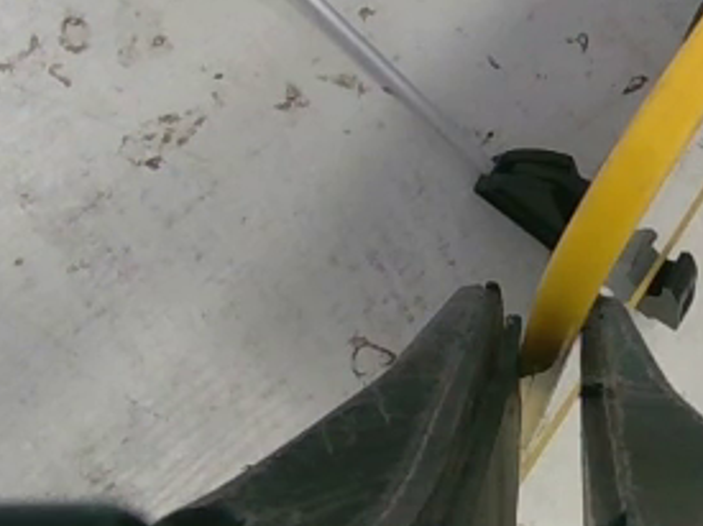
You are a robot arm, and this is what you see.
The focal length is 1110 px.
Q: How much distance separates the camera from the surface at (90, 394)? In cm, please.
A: 28.4 centimeters
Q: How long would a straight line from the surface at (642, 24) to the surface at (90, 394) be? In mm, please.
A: 197 millimeters
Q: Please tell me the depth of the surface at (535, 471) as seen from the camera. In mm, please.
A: 328 millimeters
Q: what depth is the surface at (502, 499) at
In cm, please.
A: 12.6 centimeters
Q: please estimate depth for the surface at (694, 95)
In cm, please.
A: 10.4 centimeters
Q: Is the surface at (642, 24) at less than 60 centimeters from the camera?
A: yes
